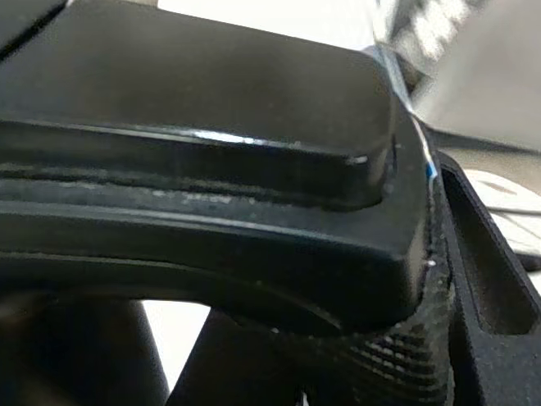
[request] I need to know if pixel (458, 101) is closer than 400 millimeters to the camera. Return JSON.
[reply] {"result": false}
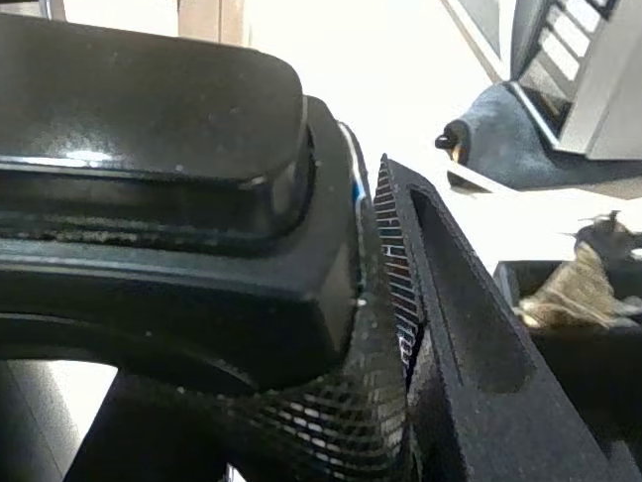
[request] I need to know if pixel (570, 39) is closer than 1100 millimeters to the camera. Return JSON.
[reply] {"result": true}
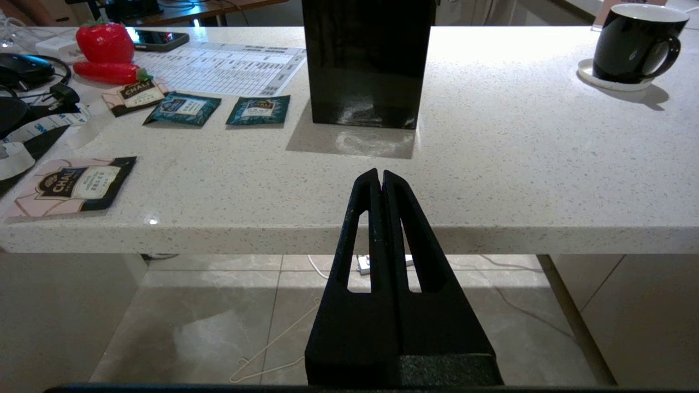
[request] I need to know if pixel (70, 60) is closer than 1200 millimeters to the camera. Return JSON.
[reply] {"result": true}
